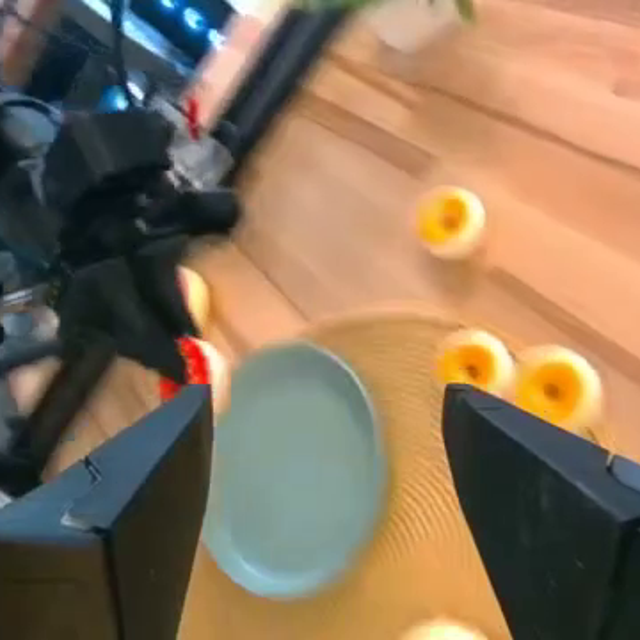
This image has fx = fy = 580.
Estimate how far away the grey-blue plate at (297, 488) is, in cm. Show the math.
Real span ≈ 18.2 cm
Opposite edges: (283, 597), (315, 347)
Span in the image = √((315 − 283)² + (597 − 347)²) = 252 px
Depth = focal length × real span ÷ span in the image = 580 × 18.2 ÷ 252 = 41.9 cm
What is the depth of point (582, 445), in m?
0.079
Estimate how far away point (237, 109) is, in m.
0.612
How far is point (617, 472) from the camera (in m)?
0.071
